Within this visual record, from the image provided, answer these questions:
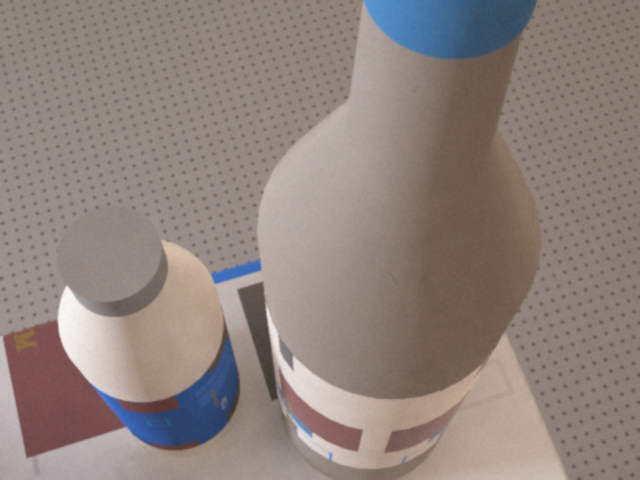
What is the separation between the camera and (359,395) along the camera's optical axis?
0.265 meters

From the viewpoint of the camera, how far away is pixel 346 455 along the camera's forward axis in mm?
347

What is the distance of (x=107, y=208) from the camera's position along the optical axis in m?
0.272

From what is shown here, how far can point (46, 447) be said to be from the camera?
0.407 meters

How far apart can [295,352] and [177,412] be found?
0.091 meters

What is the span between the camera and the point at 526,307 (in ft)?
4.659

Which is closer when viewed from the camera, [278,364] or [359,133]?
[359,133]

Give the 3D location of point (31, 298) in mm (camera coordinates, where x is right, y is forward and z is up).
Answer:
(-444, 1419, -90)

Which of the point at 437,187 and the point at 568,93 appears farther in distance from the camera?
the point at 568,93

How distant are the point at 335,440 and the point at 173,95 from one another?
130.5 centimetres

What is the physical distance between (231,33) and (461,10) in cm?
153.0

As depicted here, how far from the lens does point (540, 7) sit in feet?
5.421

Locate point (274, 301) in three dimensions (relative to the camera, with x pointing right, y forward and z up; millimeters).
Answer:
(-12, 248, -17)

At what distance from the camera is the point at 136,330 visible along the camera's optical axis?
28.3 centimetres

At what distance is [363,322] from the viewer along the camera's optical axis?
0.734 ft

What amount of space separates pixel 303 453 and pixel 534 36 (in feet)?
4.485

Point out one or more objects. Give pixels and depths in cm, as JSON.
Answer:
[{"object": "bottle", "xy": [148, 332], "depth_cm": 28.5}]

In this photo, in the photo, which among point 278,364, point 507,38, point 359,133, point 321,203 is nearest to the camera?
point 507,38
